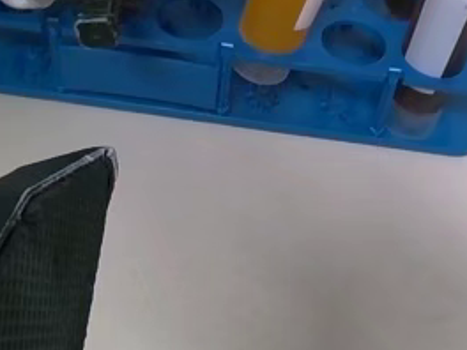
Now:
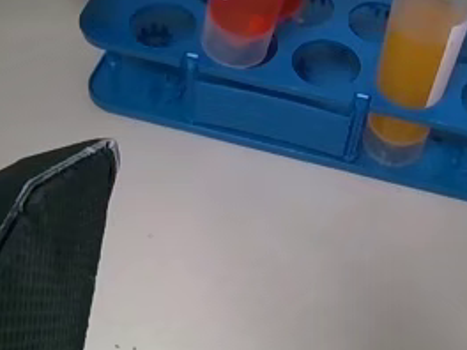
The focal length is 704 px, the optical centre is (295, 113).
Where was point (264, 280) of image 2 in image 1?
[148, 233]
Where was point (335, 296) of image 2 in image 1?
[219, 240]
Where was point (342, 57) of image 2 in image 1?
[203, 9]
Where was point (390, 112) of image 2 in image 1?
[256, 59]
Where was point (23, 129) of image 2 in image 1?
out of view
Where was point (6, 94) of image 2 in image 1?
out of view
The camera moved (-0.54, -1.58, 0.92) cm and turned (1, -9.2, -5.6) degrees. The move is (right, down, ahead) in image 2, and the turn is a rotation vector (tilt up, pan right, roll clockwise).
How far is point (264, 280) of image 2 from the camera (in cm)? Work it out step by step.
Same point in image 1: (148, 233)
Lens distortion: small
With the camera's turn undone = (148, 233) rotated by (-1, 9.2, 5.6) degrees = (251, 234)
Shift in y = 234 − 280 = -46 px
Pixels from centre = 234 − 113 = 121 px
Depth = (focal length × move down − pixels from centre × move ahead) / shift = (704 × (-1.58) − 121 × 0.92) / (-46) = (-1112.32 − 111.32) / (-46) = -1223.64 / (-46) = 26.6 cm
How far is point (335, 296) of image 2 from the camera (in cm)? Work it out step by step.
Same point in image 1: (219, 240)
Lens distortion: small
With the camera's turn undone = (219, 240) rotated by (-1, 9.2, 5.6) degrees = (320, 249)
Shift in y = 249 − 296 = -47 px
Pixels from centre = 249 − 113 = 136 px
Depth = (focal length × move down − pixels from centre × move ahead) / shift = (704 × (-1.58) − 136 × 0.92) / (-47) = (-1112.32 − 125.12) / (-47) = -1237.44 / (-47) = 26.3 cm
